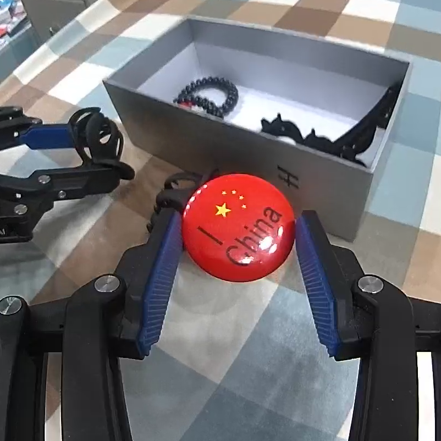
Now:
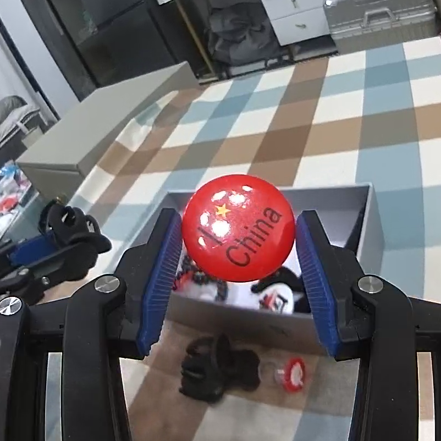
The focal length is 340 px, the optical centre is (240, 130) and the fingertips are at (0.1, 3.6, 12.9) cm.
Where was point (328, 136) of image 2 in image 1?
[356, 27]
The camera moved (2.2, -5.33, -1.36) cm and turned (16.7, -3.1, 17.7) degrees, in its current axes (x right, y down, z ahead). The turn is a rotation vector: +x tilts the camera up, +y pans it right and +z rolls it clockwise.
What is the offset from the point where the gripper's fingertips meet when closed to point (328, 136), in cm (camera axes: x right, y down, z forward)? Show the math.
Match in image 1: (356, 27)
Lens distortion: too large to triangulate
Estimated depth ≈ 37.4 cm
Right of the camera ≈ 9.9 cm
Down from the camera ≈ 0.6 cm
Offset = (right, down, depth) - fingertips = (9.9, 0.6, 37.4) - (0.1, 3.6, 12.9) = (9.8, -3.0, 24.5) cm
Between the fingers? no
